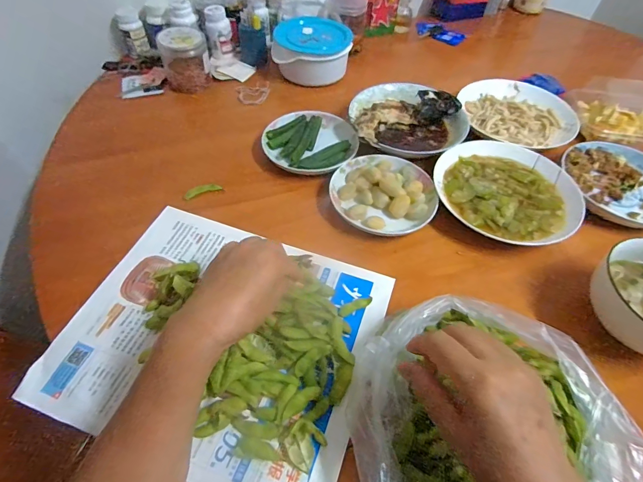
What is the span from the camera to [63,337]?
40.5cm

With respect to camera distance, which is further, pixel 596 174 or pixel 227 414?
pixel 596 174

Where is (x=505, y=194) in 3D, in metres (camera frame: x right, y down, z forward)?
(0.272, -0.069, 0.533)

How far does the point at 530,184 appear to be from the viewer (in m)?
0.554

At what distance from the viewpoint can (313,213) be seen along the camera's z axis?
0.530m

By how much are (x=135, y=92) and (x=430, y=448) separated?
76.9 cm

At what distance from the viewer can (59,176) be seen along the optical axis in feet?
1.853

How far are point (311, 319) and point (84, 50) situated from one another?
2.643ft

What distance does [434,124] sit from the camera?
624 mm

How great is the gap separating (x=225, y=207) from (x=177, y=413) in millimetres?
306

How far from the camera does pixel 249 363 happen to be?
0.373 m

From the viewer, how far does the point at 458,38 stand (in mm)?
895

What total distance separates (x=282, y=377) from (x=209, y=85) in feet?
1.991

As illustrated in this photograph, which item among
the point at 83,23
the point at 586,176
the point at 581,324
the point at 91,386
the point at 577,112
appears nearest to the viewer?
the point at 91,386

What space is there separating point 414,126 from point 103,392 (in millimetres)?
581

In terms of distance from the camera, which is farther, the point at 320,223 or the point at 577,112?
the point at 577,112

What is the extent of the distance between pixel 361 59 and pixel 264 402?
0.950m

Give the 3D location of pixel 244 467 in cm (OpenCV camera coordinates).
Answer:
(-7.1, 21.0, 33.5)

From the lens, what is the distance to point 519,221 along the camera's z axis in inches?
19.72

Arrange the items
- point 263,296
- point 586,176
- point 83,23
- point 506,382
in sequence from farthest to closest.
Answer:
1. point 83,23
2. point 586,176
3. point 263,296
4. point 506,382

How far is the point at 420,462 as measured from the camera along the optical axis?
320 millimetres

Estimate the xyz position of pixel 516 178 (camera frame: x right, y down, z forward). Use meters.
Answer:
(0.302, -0.097, 0.560)
